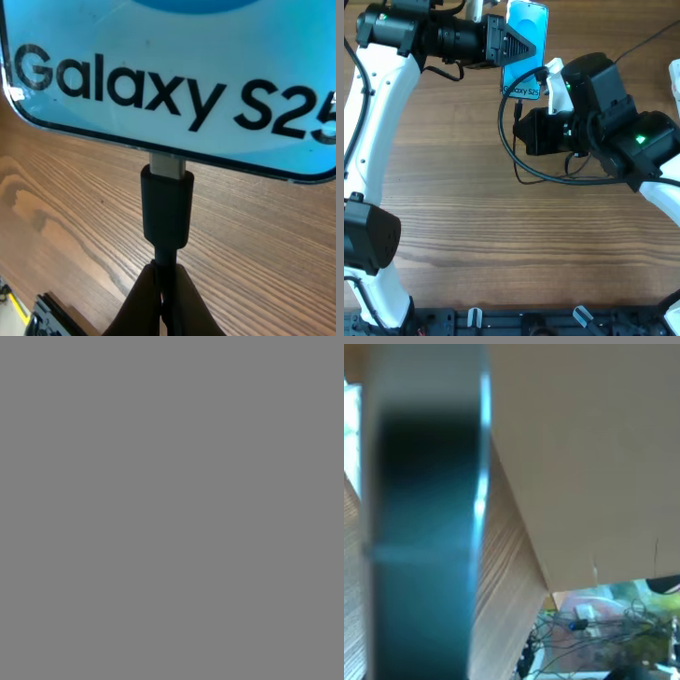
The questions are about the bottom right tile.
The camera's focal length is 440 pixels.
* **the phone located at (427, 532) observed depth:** 4.7 centimetres
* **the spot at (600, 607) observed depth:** 262.2 centimetres
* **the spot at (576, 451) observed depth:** 87.9 centimetres
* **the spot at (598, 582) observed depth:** 97.9 centimetres
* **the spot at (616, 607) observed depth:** 259.9 centimetres
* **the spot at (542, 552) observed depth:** 98.7 centimetres
